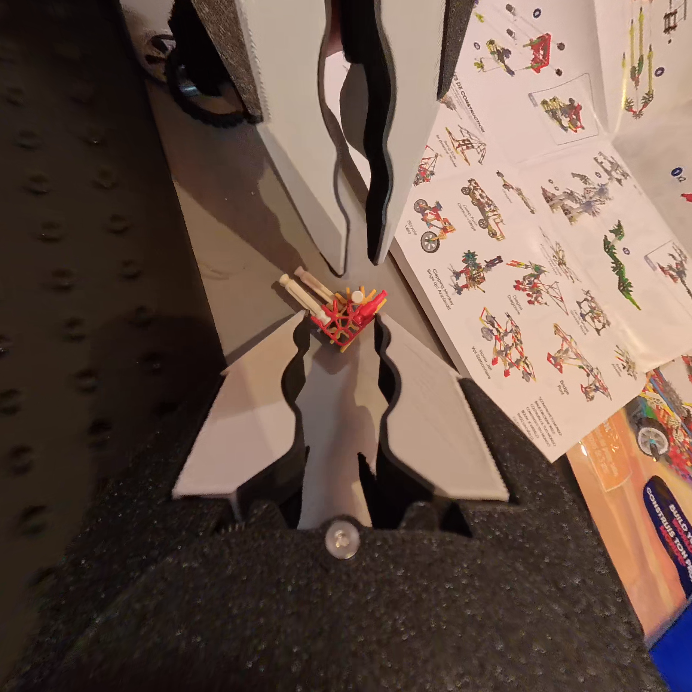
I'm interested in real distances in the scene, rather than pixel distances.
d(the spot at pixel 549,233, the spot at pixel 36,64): 31 centimeters
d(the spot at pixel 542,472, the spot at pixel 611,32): 42 centimeters
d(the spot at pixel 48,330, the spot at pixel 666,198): 46 centimeters
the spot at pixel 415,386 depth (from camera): 9 centimeters
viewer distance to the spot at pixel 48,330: 12 centimeters
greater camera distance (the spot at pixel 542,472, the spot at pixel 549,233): the spot at pixel 549,233
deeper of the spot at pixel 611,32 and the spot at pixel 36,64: the spot at pixel 611,32
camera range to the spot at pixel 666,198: 28 centimeters
